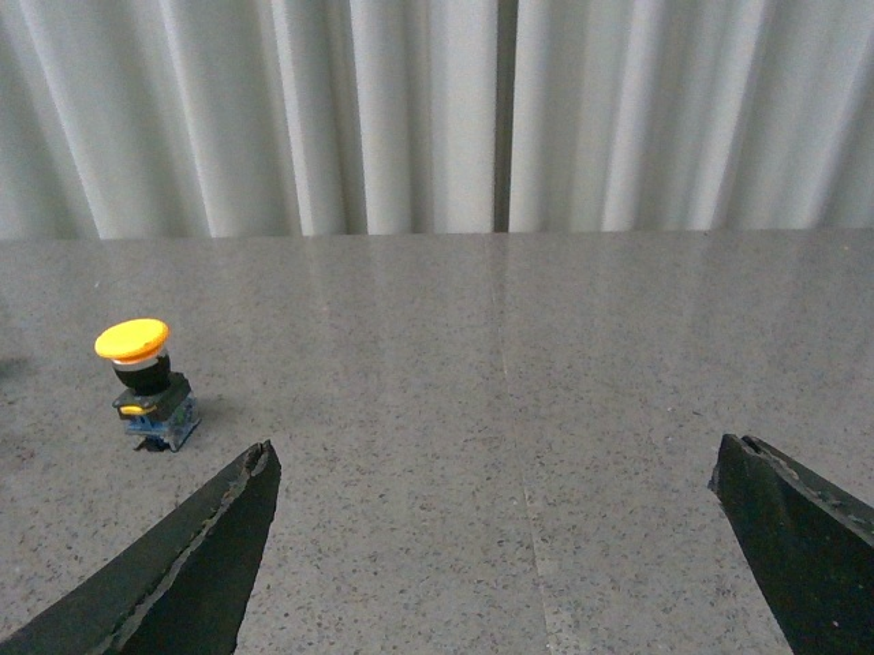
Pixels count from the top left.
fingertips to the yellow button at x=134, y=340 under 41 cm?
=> yes
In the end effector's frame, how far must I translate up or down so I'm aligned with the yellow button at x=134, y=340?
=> 8.4 cm down
